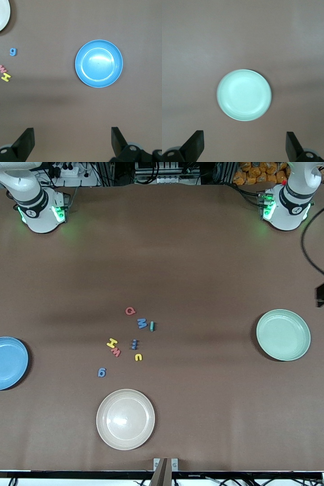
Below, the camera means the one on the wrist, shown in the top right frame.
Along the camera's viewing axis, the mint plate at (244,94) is 54.9 centimetres out.
